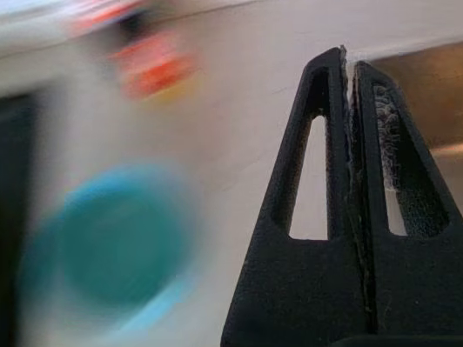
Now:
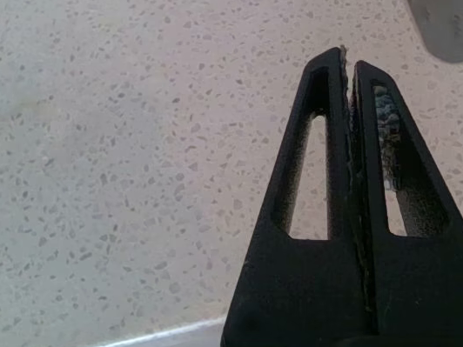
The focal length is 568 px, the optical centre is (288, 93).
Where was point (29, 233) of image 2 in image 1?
out of view
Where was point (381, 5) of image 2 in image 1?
out of view
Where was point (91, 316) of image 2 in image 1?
out of view
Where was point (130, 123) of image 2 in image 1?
out of view
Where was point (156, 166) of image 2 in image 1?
out of view
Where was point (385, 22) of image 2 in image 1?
out of view
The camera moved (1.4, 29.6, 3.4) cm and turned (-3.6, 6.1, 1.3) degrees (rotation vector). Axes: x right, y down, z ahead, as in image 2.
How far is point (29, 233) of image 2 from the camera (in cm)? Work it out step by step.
Match in image 1: out of view, so can't triangulate
Depth by eye ≈ 27.2 cm
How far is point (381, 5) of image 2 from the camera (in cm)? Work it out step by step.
Match in image 1: out of view, so can't triangulate
Depth by eye ≈ 32.7 cm
